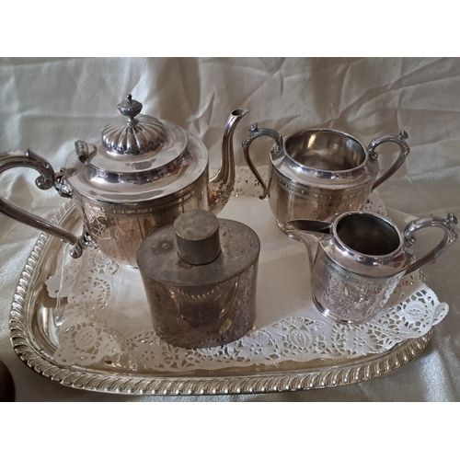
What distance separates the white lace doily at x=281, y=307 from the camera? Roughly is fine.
Approx. 66 centimetres.
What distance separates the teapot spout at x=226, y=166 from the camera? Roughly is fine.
Approx. 69 centimetres.
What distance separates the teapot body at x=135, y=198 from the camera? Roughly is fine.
Approx. 59 centimetres.
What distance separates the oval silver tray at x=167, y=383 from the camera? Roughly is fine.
Approx. 60 centimetres.
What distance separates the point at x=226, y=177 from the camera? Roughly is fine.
Approx. 69 centimetres.
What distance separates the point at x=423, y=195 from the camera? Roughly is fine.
Approx. 89 centimetres.
